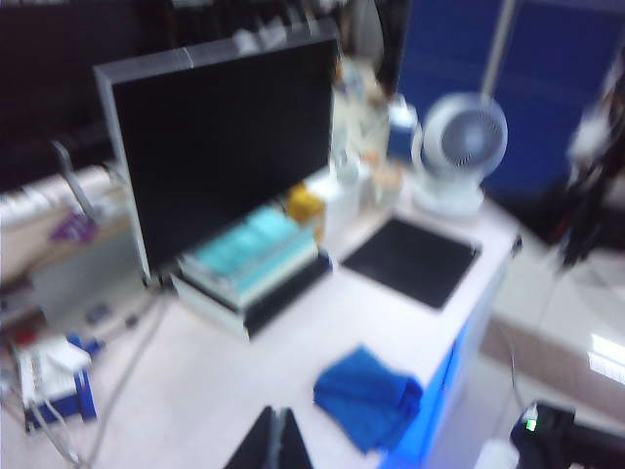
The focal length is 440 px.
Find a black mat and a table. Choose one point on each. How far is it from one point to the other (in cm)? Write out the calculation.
Black mat: at (410, 260), depth ~ 112.4 cm
Table: at (214, 390), depth ~ 77.4 cm
Offset across the image ~ 46.2 cm
Depth offset = 112.4 - 77.4 = 35.0 cm
Total distance = sqrt(offset across the image**2 + depth offset**2) = sqrt(46.2**2 + 35.0**2) = 58.0 cm
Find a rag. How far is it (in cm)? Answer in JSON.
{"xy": [367, 396], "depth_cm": 75.7}
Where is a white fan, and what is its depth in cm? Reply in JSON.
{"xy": [459, 148], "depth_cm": 107.6}
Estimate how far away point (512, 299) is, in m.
2.239
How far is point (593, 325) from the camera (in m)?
2.123
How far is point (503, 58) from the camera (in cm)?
131.8
